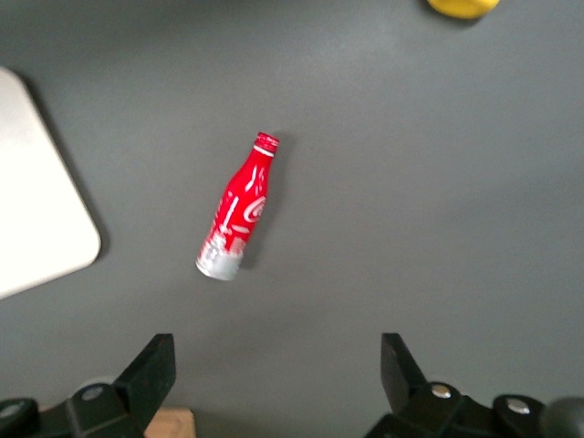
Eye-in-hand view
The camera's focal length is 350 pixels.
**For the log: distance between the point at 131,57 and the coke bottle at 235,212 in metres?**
Approximately 0.234 metres

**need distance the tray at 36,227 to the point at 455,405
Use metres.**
Approximately 0.540 metres

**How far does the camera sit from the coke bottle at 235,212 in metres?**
Approximately 0.412 metres

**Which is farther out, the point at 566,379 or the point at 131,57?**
The point at 566,379

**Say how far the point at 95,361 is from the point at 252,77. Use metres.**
Approximately 0.457 metres

